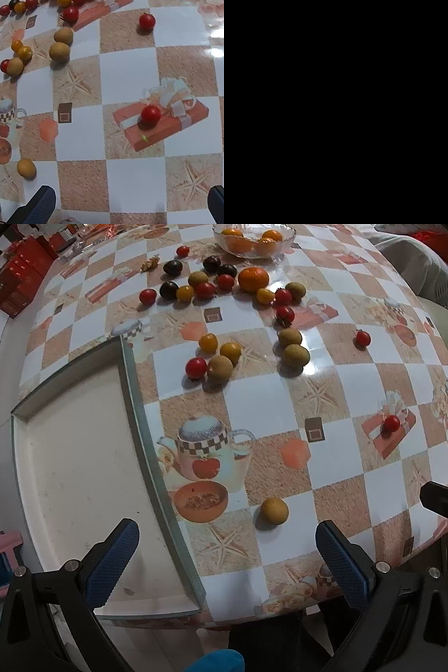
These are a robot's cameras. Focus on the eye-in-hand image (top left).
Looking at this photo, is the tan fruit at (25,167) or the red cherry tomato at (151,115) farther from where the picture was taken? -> tan fruit
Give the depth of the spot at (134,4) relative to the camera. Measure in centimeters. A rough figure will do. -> 22
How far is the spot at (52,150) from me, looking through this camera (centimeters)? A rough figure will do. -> 22
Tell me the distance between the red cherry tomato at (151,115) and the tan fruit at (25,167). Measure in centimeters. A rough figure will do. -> 17
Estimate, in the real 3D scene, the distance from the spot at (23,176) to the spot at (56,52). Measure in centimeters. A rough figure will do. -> 16
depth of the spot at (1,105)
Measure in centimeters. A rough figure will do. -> 25
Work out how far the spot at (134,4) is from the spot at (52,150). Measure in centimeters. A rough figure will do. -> 22
